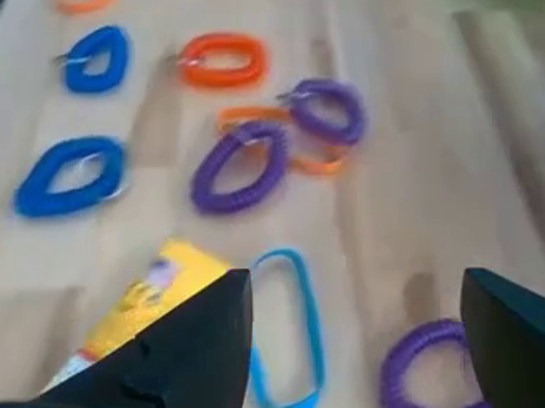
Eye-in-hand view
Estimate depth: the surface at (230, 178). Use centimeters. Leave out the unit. 28.8
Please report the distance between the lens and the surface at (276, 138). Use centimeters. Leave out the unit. 28.6
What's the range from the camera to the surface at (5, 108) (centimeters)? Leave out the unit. 32.8
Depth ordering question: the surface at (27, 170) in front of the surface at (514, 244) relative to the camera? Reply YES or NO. NO.
